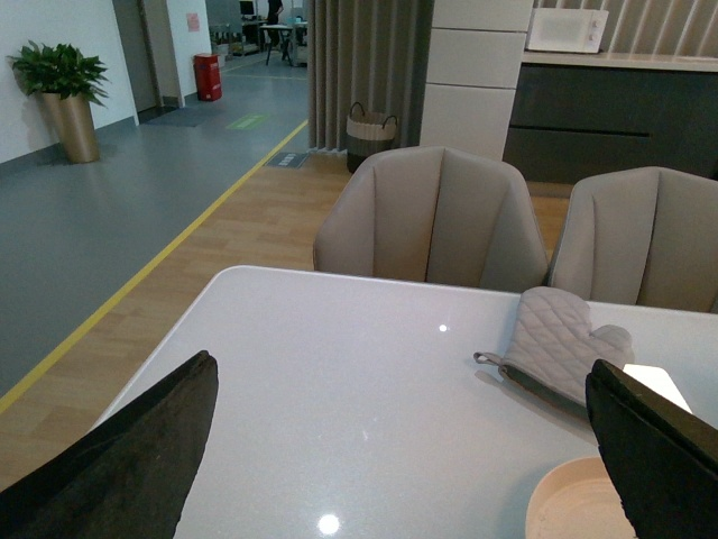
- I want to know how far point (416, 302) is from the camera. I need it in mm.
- 759 mm
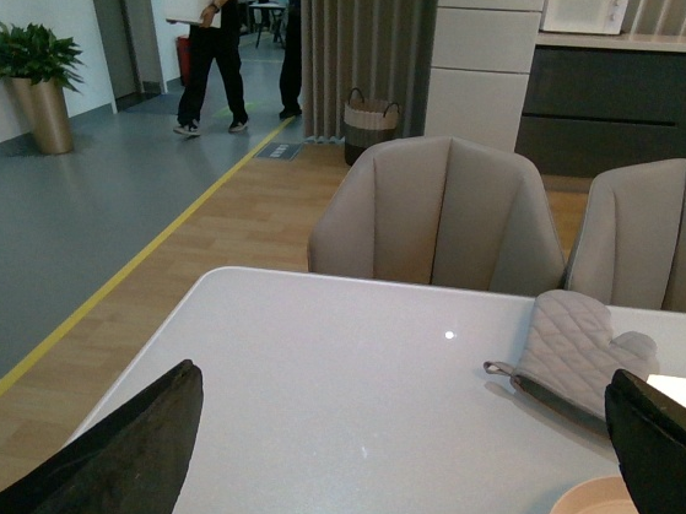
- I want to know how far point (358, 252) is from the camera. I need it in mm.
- 934 mm
